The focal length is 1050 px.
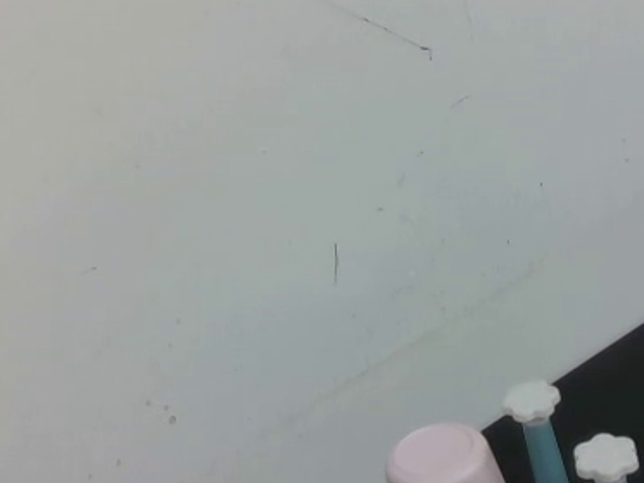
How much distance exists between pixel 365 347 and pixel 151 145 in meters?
0.216

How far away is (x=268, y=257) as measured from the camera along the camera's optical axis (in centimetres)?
67.4

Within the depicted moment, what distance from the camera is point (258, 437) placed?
2.304ft

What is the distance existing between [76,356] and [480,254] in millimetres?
304

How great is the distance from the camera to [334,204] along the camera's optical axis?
0.690m

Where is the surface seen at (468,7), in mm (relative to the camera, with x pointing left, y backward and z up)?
(-98, -709, 155)

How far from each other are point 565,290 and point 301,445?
250 mm

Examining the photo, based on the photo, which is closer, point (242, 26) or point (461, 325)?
point (242, 26)

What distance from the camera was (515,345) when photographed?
80.7cm

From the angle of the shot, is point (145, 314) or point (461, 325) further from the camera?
point (461, 325)

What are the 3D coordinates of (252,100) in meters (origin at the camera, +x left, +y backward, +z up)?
(0.042, -0.642, 0.085)

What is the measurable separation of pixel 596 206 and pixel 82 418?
42.4cm

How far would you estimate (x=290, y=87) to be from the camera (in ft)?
2.146

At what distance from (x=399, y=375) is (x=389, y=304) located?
5.7cm

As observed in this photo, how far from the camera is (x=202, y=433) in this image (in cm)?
68.0

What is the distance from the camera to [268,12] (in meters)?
0.634

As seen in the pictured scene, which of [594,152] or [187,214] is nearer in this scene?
[187,214]

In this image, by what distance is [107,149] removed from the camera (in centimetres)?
60.3

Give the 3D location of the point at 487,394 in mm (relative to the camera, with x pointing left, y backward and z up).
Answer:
(-128, -804, -118)

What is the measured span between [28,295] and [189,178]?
115 mm

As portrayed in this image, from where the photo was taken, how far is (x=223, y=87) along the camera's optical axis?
2.068ft
